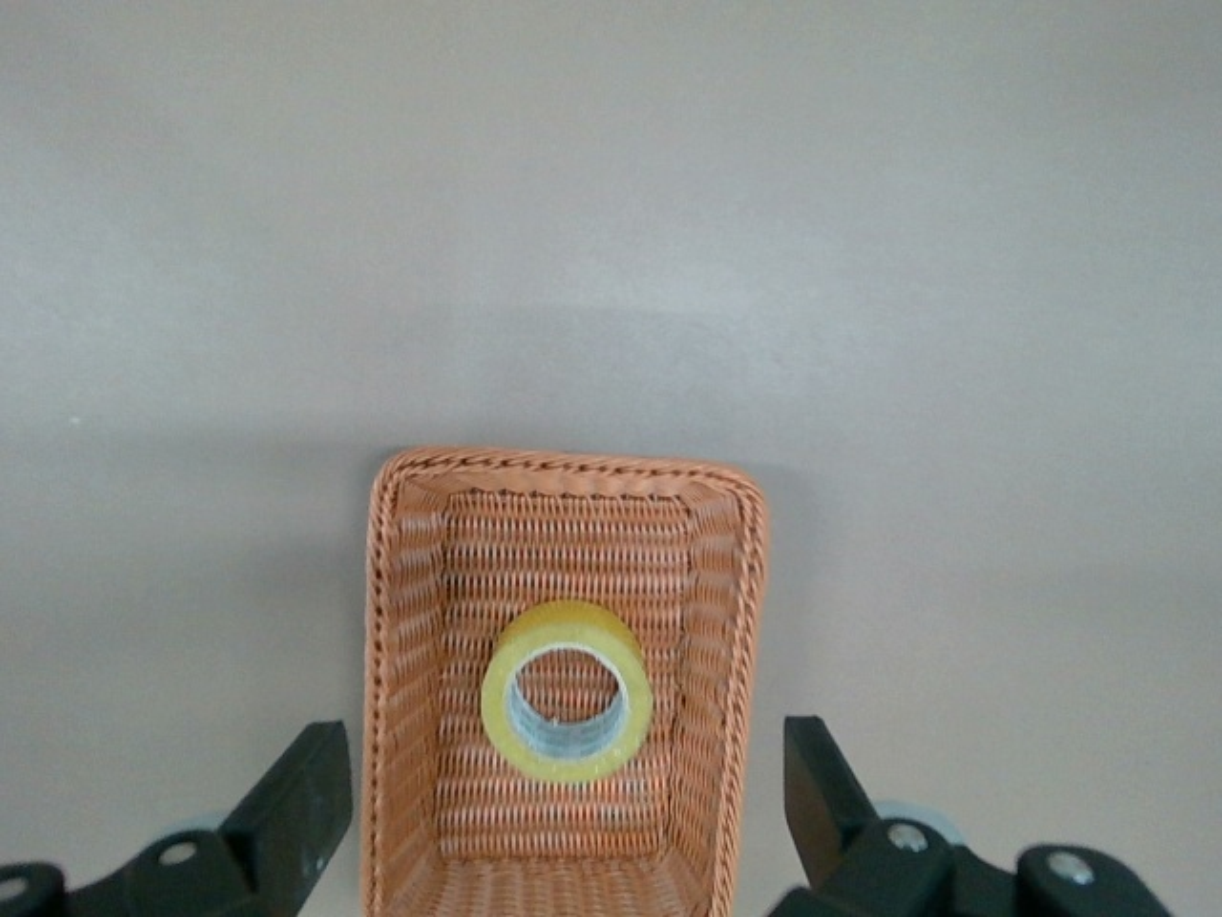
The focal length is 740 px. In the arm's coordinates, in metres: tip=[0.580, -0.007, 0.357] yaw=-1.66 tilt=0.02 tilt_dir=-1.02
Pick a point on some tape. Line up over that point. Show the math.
Tape: at (548, 749)
Going straight down, the gripper lands at: (585, 498)
Error right in the picture ≈ -0.028 m
Error up in the picture ≈ -0.167 m
Picture right, in the arm's axes = (cos(yaw), sin(yaw)) = (cos(-1.66), sin(-1.66)) = (-0.089, -0.996)
Picture up, in the arm's axes = (-sin(yaw), cos(yaw)) = (0.996, -0.089)
Move = error right × picture right + error up × picture up = -0.028 × (-0.089, -0.996) + (-0.167) × (0.996, -0.089) = (-0.164, 0.043) m
New position = tip + move = (0.580, -0.007) + (-0.164, 0.043) = (0.416, 0.036) m
Length of the move = √((-0.164)² + 0.043²) = 0.170 m
Lined up already (within 0.02 m)? 0.170 ≥ 0.02, so no
